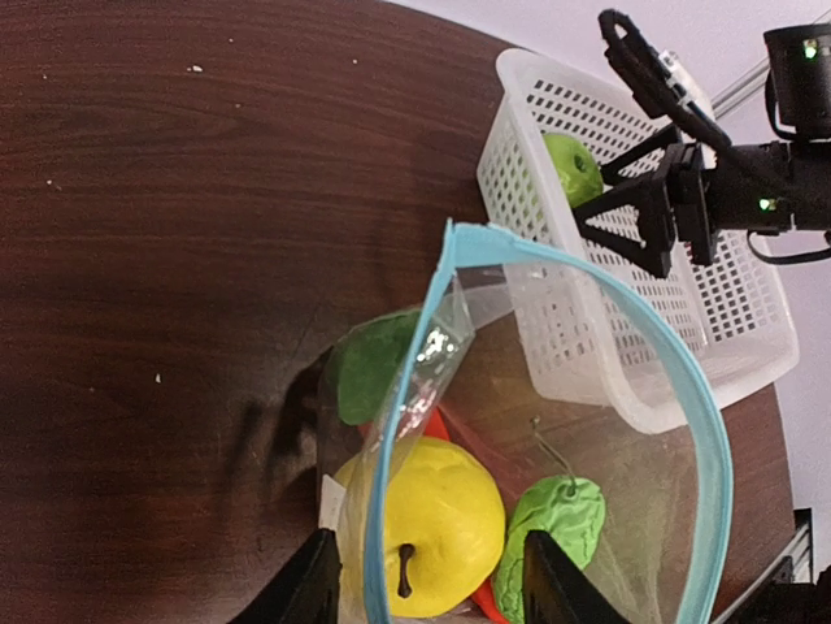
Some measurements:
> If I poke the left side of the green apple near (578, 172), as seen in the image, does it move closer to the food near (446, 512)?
No
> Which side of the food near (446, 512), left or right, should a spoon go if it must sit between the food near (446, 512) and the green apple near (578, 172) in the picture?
Right
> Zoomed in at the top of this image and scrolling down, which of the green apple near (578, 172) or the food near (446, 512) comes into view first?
The green apple
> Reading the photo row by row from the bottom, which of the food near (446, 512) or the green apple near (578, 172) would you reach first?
The food
